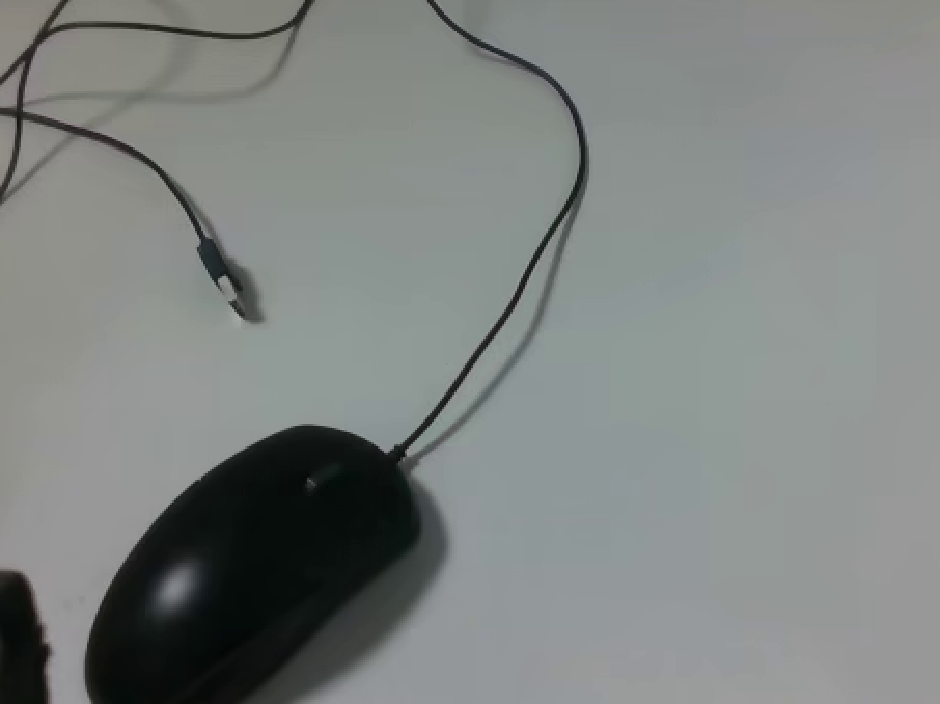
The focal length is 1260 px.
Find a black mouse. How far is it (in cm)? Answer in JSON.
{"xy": [285, 528], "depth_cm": 37.7}
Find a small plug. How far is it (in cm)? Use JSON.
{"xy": [212, 256], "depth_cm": 47.7}
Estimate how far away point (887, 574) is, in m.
0.401
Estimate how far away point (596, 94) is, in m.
0.547
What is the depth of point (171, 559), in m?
0.368
